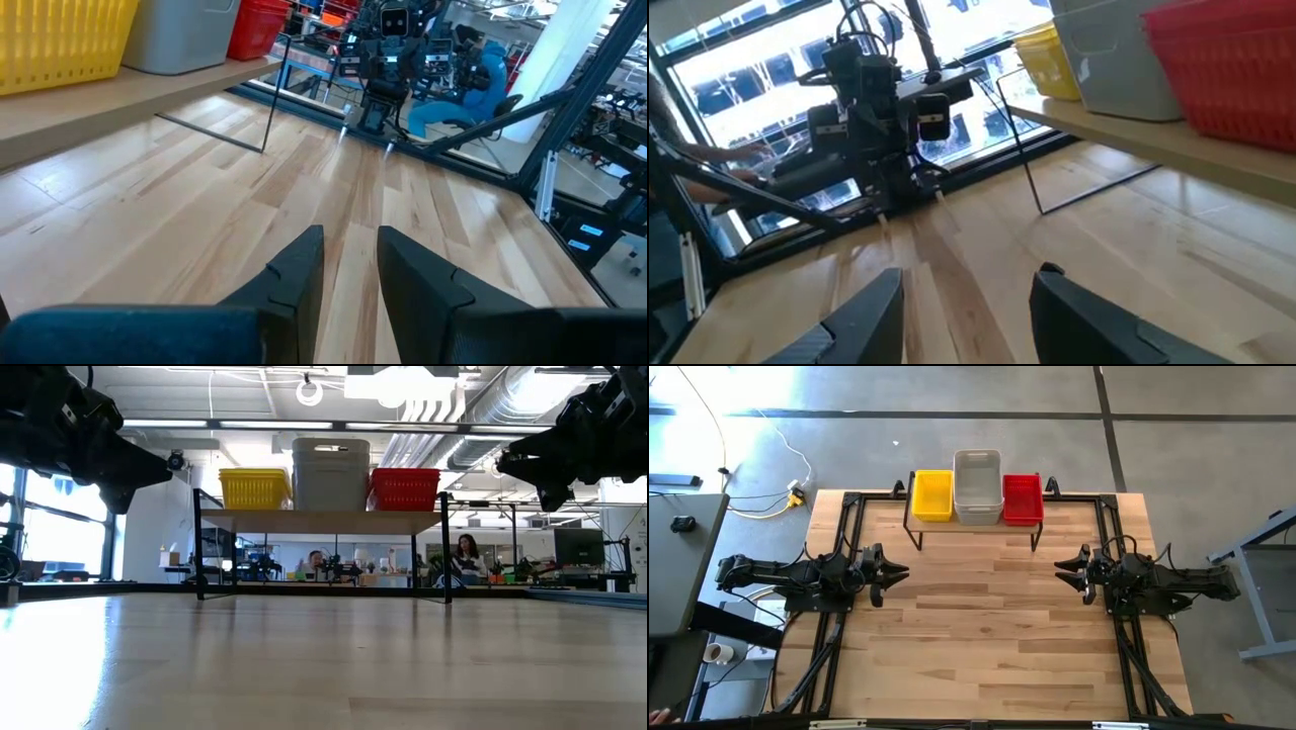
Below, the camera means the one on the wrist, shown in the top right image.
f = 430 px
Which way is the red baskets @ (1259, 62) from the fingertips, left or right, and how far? Right 123 millimetres
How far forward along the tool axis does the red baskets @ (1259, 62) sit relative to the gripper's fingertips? 87 millimetres
